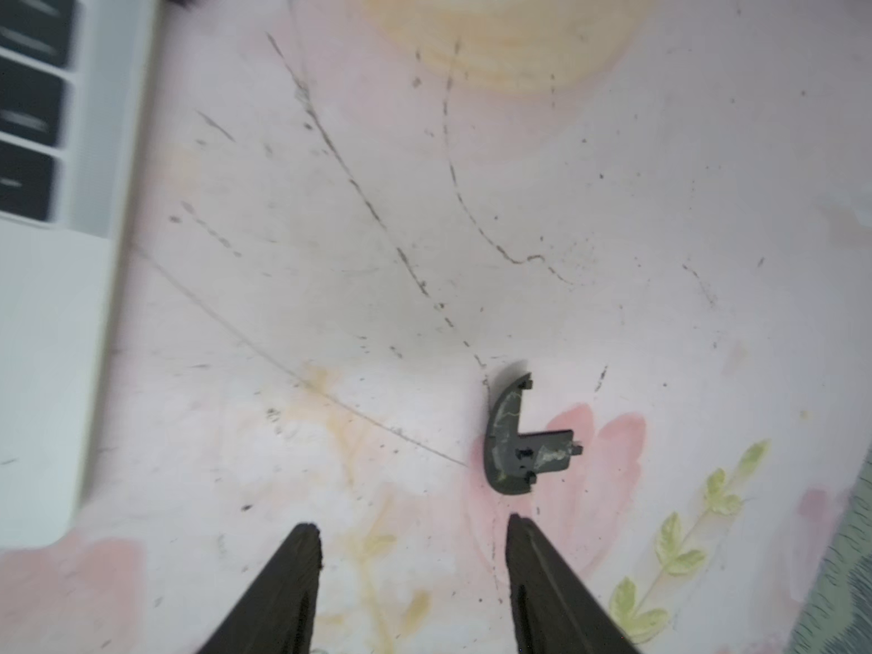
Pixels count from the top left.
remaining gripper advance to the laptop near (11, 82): 4.7 cm
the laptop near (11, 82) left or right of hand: Left
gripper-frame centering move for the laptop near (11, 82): 10.2 cm to the left, 9.7 cm up
